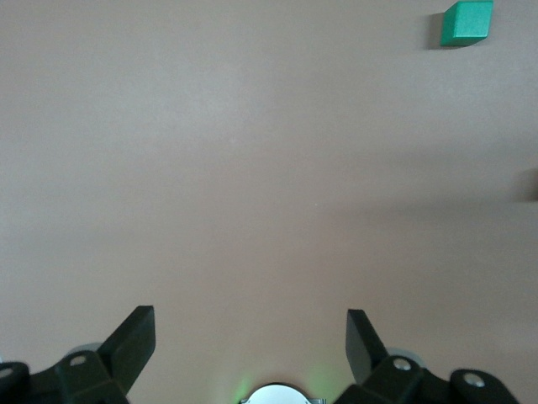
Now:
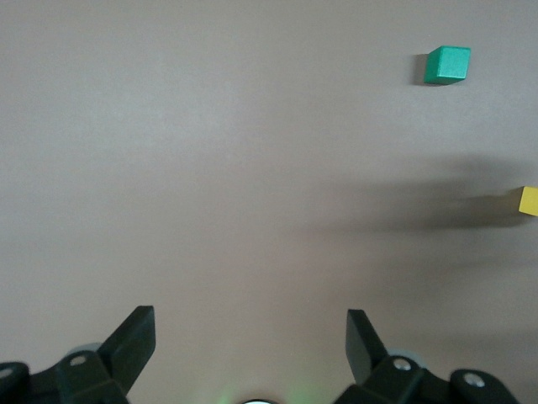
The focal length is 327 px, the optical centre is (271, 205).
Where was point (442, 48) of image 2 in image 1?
[459, 4]
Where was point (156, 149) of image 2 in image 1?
[161, 138]
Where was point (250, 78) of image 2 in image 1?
[249, 58]
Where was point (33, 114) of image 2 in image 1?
[43, 112]
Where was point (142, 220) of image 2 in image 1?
[153, 210]
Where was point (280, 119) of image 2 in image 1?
[283, 99]
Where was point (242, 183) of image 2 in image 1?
[248, 167]
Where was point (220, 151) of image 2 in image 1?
[224, 136]
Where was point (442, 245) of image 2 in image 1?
[466, 224]
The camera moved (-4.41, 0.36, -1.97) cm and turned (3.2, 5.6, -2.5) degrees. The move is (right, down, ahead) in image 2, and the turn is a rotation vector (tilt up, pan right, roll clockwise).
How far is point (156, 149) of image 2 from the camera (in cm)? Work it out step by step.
In image 1: (161, 138)
Lens distortion: small
Corrected for the turn = (161, 138) rotated by (-3.2, -5.6, 2.5) degrees = (128, 149)
Disparity in x = 128 − 156 = -28 px
Pixels from centre = 128 − 271 = -143 px
Depth = (focal length × move right − pixels from centre × move ahead) / disparity = (327 × (-4.41) − (-143) × (-1.97)) / (-28) = (-1442.07 − 281.71) / (-28) = -1723.78 / (-28) = 61.6 cm
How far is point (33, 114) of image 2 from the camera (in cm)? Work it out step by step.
In image 1: (43, 112)
Lens distortion: small
Corrected for the turn = (43, 112) rotated by (-3.2, -5.6, 2.5) degrees = (0, 114)
Disparity in x = 0 − 33 = -33 px
Pixels from centre = 0 − 271 = -271 px
Depth = (focal length × move right − pixels from centre × move ahead) / disparity = (327 × (-4.41) − (-271) × (-1.97)) / (-33) = (-1442.07 − 533.87) / (-33) = -1975.94 / (-33) = 59.9 cm
